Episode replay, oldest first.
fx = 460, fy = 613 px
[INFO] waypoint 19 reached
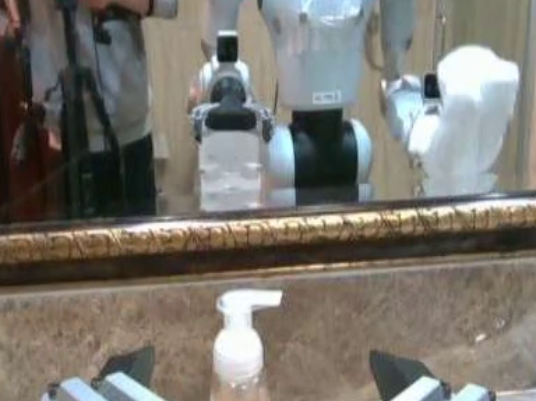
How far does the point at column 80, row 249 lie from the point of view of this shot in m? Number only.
0.40
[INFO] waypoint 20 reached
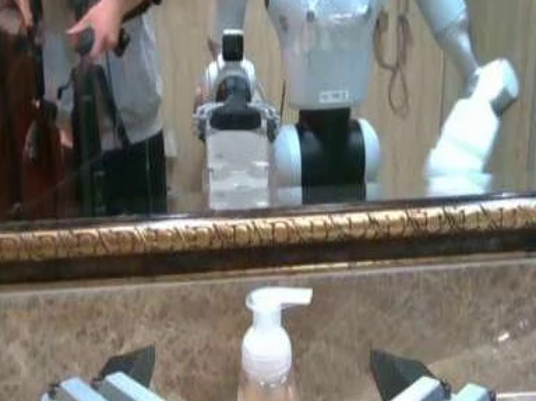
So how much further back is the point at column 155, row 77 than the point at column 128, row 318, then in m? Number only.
0.89
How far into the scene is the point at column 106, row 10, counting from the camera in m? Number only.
1.09
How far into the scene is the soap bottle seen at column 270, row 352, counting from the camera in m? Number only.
0.33
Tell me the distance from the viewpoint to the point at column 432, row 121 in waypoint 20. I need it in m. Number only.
2.52
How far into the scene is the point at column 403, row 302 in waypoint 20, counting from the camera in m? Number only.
0.44
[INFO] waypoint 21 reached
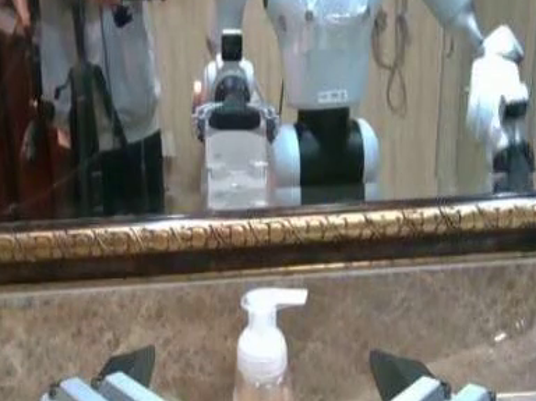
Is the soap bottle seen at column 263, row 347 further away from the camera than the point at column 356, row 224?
no
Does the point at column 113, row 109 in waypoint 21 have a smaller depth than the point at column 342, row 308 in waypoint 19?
no
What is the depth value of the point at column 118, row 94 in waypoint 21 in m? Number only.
1.27
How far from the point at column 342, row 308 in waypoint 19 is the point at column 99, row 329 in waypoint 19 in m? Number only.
0.23
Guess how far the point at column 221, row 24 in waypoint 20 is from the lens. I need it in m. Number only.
0.90
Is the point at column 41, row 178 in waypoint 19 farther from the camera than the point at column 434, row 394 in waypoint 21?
yes
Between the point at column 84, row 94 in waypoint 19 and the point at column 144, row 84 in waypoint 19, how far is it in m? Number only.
0.17
